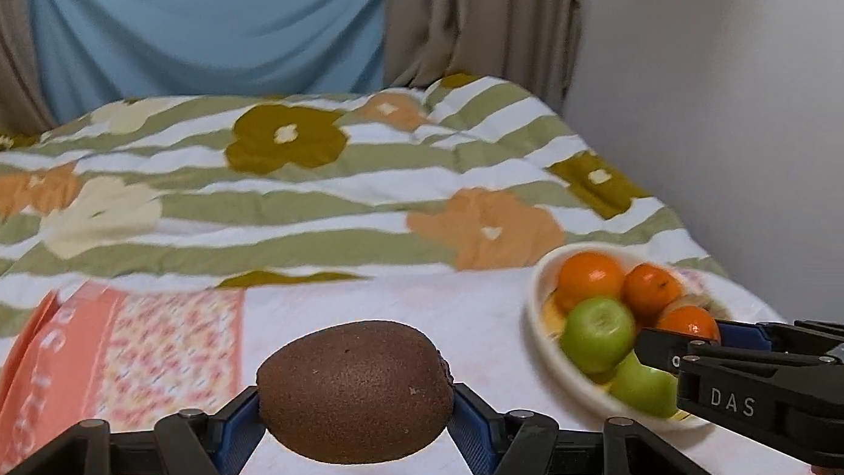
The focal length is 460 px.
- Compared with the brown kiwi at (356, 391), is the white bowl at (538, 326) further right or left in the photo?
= right
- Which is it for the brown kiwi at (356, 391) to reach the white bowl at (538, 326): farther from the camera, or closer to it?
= farther
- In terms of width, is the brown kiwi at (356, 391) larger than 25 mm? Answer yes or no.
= yes
